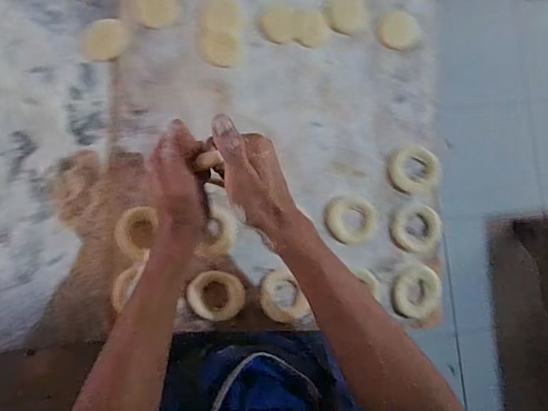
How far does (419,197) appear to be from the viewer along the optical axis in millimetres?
566

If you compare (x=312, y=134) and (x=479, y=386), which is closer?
(x=312, y=134)

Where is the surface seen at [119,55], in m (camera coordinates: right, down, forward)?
(-0.191, -0.186, 0.547)

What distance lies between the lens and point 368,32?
1.906ft

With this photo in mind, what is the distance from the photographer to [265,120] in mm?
562

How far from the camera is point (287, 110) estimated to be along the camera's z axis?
567mm

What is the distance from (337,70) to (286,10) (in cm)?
10.2

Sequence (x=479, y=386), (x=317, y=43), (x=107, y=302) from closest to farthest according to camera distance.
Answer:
(x=107, y=302) < (x=317, y=43) < (x=479, y=386)

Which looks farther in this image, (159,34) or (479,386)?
(479,386)

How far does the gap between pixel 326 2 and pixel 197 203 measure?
344 mm

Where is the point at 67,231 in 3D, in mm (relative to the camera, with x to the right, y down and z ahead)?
(-245, 31, 524)

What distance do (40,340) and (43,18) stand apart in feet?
1.263

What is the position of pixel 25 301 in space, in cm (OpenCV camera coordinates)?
(-28.7, 11.1, 51.0)

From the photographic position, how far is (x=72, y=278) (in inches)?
20.50

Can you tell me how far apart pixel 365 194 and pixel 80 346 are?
15.20 inches

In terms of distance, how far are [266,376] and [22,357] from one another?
0.925 ft

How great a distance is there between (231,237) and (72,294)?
0.648ft

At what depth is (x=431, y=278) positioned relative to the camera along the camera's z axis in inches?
22.07

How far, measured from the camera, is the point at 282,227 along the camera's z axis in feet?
1.316

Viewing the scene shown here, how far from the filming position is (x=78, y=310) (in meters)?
0.515

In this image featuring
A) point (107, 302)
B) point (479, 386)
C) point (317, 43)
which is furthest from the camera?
point (479, 386)

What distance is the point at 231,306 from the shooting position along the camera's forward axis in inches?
20.89

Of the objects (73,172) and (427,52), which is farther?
(427,52)
